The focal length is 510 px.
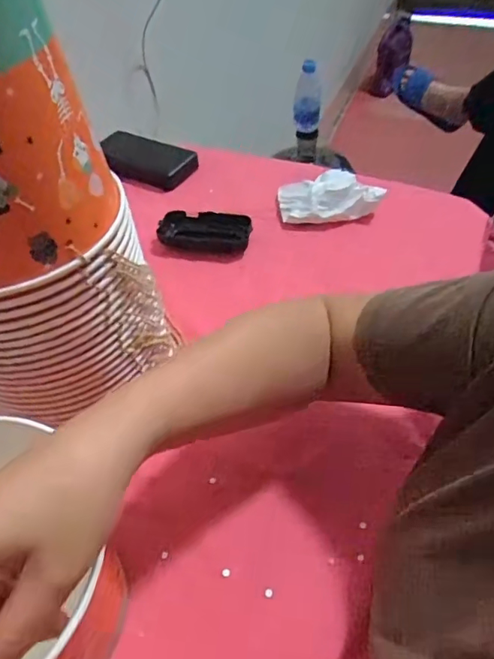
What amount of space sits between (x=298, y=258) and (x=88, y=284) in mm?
390

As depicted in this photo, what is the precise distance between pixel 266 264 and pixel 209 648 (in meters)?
0.438

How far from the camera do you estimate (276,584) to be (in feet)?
1.197

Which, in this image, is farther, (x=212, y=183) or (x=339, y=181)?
(x=212, y=183)

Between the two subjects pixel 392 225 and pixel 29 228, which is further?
pixel 392 225

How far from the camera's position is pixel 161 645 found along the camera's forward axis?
13.47 inches

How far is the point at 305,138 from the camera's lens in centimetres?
143.3

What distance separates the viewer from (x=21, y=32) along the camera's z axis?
242 millimetres

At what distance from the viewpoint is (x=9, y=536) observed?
0.205 m

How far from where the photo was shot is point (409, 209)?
0.629m

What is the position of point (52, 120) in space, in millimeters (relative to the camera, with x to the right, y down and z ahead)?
(-103, -111, 267)

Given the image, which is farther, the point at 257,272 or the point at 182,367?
the point at 257,272

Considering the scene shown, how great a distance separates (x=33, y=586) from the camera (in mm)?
205

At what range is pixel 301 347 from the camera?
35.0cm

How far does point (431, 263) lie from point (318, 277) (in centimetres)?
16.1

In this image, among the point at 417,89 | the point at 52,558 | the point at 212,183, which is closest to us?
the point at 52,558

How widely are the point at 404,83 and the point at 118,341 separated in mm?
1655

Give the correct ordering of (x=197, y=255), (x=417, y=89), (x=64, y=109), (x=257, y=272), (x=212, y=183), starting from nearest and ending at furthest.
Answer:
1. (x=64, y=109)
2. (x=197, y=255)
3. (x=257, y=272)
4. (x=212, y=183)
5. (x=417, y=89)

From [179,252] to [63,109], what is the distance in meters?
0.330

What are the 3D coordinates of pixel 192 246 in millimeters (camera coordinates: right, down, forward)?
(-65, -99, 605)

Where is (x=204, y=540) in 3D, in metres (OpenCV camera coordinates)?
(-0.032, 0.162, 0.387)

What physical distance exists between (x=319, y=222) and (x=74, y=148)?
0.388 metres

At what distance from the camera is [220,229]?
2.023ft
